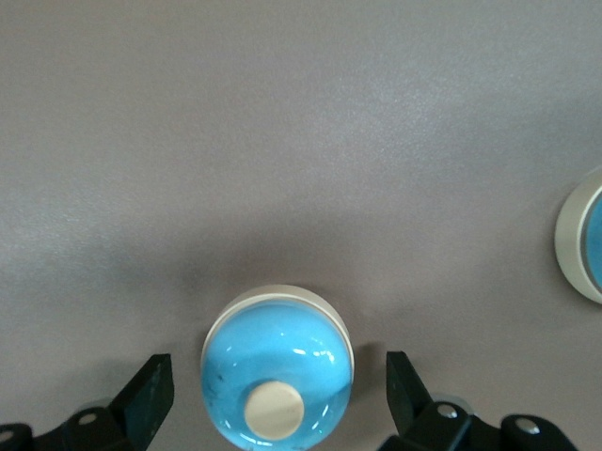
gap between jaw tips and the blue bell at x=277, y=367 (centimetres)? 4.8 cm.
